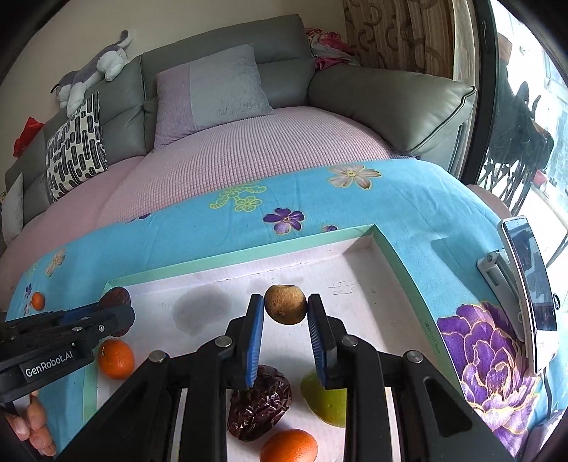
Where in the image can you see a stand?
[500, 285]

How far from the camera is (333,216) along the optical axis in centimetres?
24.5

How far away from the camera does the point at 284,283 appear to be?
0.192m

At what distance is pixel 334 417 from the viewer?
8.9 cm

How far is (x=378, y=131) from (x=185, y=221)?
43.9 cm

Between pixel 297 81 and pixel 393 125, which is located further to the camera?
pixel 297 81

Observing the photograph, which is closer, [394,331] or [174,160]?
[394,331]

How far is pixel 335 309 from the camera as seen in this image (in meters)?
0.167

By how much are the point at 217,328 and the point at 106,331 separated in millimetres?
92

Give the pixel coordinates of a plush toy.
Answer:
(95, 67)

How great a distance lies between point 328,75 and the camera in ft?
2.022

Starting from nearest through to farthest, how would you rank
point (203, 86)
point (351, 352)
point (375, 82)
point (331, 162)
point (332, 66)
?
1. point (351, 352)
2. point (331, 162)
3. point (375, 82)
4. point (203, 86)
5. point (332, 66)

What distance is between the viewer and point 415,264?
0.589ft

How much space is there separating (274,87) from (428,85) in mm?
568

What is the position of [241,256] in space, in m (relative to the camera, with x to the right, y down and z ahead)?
(-0.037, 0.010, 0.189)

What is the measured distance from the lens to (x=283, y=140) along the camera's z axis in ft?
1.351

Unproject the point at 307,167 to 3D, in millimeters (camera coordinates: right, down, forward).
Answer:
(42, -132, 355)

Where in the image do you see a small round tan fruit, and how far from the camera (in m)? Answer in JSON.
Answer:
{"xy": [285, 304], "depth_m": 0.116}

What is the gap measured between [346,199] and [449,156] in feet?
1.312

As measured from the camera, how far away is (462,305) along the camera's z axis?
0.458 feet
